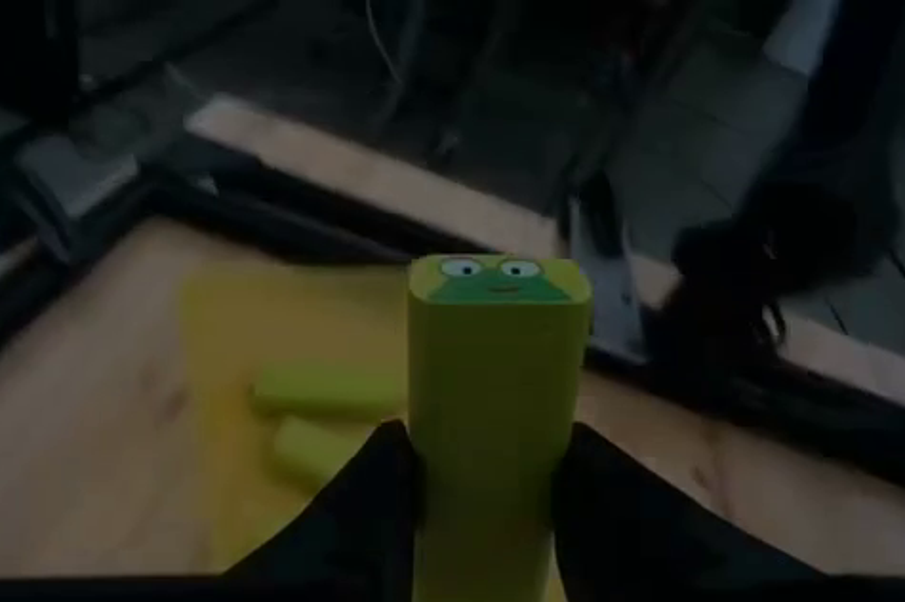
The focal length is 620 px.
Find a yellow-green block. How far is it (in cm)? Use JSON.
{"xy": [500, 307], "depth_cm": 8.2}
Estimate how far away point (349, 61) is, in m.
2.903
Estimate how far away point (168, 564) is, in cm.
24.1
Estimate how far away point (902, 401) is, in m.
0.498
